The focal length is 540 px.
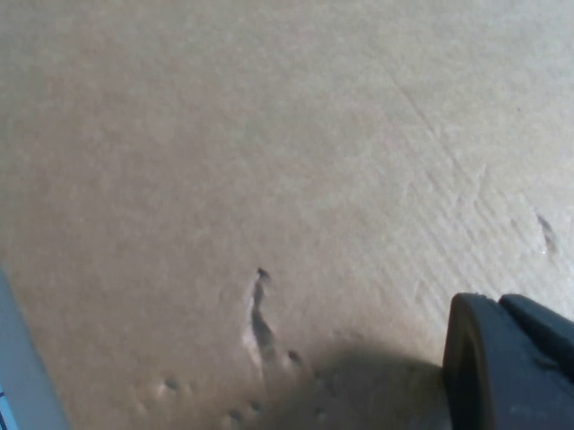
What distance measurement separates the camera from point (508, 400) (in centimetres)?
7.7

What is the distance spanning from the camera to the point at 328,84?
6.04 inches

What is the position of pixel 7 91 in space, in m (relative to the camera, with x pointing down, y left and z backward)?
(-0.028, 0.061, -0.120)

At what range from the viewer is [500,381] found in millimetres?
82

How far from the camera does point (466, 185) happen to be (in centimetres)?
15.3

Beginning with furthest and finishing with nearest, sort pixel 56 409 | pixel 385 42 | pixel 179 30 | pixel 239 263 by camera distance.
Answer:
1. pixel 385 42
2. pixel 179 30
3. pixel 239 263
4. pixel 56 409

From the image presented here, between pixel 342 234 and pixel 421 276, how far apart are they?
0.022 m

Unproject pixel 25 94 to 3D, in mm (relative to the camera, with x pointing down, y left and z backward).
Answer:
(-28, 58, -121)

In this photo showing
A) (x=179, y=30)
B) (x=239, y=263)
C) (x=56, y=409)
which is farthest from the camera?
(x=179, y=30)

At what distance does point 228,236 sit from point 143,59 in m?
0.052

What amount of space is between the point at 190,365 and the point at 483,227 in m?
0.087

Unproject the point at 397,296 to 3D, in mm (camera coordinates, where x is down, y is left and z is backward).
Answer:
(18, -26, -128)

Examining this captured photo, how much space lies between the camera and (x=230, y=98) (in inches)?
5.47

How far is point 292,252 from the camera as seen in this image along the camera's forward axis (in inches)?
4.87

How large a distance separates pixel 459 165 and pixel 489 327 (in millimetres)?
68

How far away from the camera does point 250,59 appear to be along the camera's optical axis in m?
0.148

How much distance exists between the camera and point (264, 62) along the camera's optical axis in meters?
0.149

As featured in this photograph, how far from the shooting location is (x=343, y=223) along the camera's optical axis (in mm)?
132

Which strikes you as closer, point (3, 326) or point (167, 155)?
point (3, 326)

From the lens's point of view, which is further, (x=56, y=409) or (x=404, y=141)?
(x=404, y=141)

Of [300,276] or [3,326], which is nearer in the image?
[3,326]

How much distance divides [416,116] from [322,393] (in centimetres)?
8.7

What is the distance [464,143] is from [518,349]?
0.272ft
